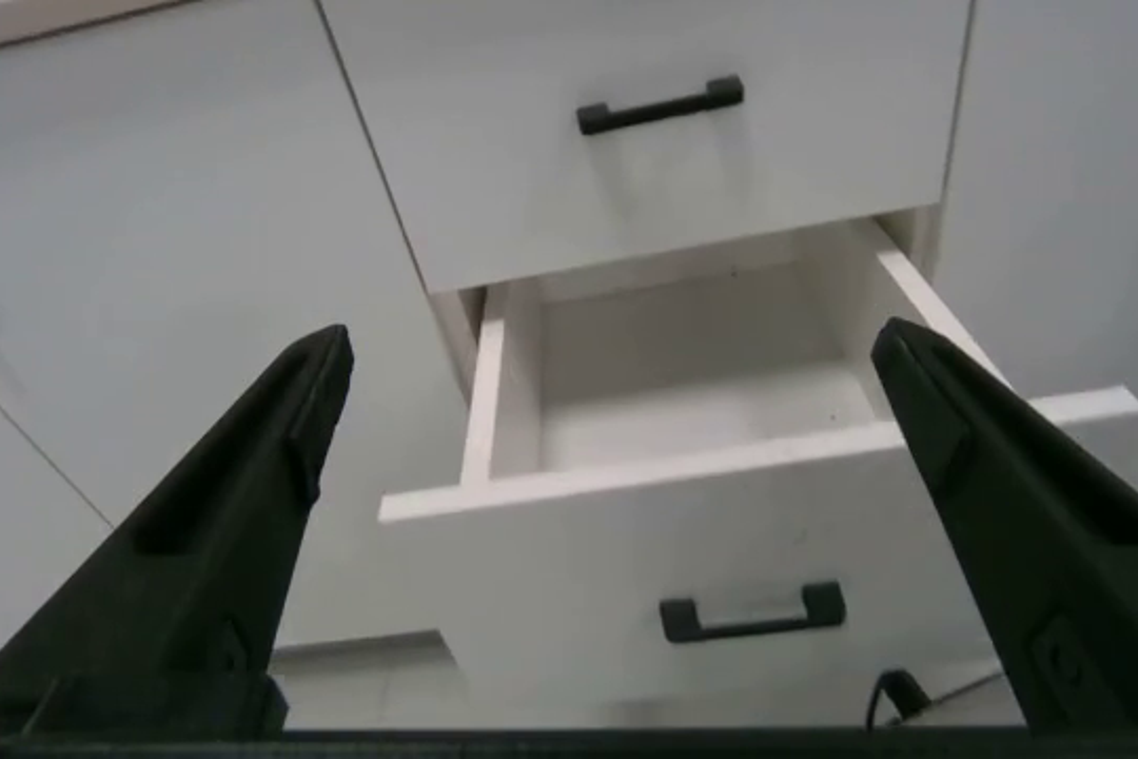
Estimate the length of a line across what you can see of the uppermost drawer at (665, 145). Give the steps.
True span ≈ 38.3 cm
Edge pixels: (376, 145), (947, 145)
Apparent span = 947 - 376 = 571 px
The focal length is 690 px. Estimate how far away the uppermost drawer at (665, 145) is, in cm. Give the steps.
Distance = focal length * true span / apparent span = 690 * 38.3 / 571 = 46.3 cm
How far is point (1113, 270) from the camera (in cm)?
51.8
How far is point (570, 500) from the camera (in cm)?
33.4
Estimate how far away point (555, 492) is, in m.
0.33
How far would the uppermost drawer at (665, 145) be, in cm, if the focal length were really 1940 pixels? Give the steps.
Distance = focal length * true span / apparent span = 1940 * 38.3 / 571 = 130.1 cm
